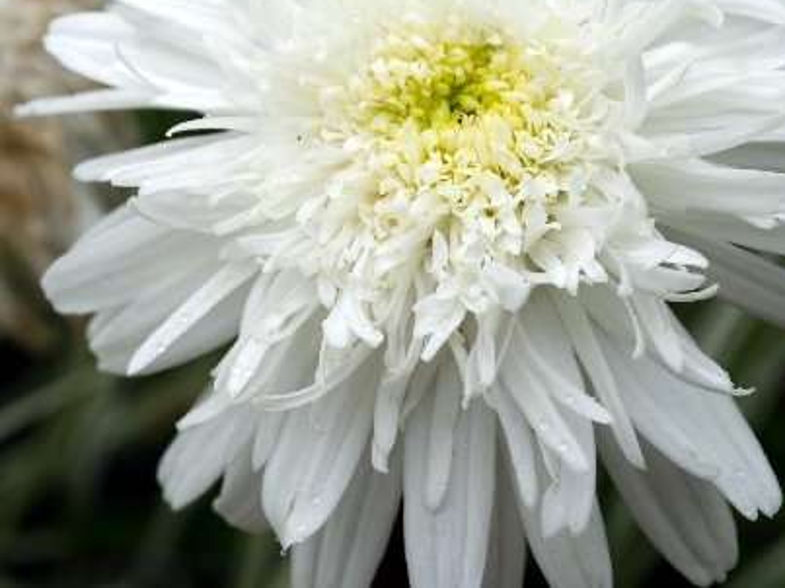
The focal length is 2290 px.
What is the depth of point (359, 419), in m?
0.24
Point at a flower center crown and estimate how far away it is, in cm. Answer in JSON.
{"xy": [464, 110], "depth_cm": 24.8}
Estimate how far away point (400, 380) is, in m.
0.24
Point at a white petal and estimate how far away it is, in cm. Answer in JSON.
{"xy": [696, 431], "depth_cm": 23.9}
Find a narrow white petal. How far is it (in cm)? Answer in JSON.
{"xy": [776, 293], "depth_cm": 24.2}
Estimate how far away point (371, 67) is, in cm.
24.7
